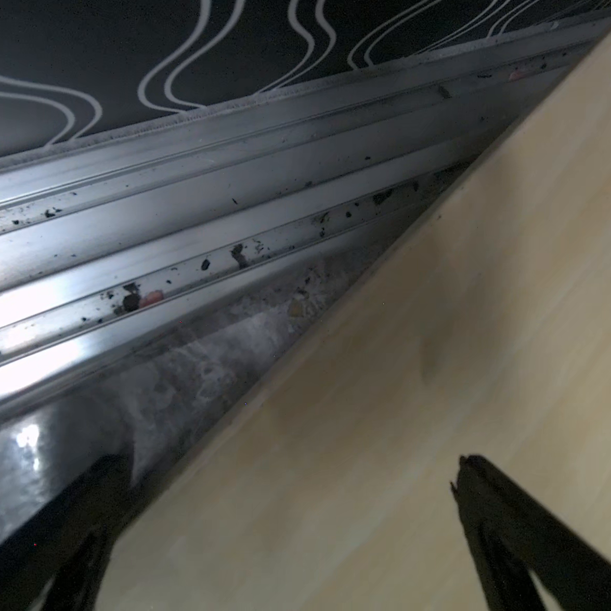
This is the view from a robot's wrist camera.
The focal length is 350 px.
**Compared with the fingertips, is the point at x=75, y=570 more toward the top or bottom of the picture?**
Bottom.

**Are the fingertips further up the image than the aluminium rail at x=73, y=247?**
No.

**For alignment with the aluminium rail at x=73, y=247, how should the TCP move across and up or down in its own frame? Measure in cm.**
Left: 7.7 cm, up: 4.3 cm.

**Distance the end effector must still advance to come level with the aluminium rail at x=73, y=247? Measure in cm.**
5.0 cm.

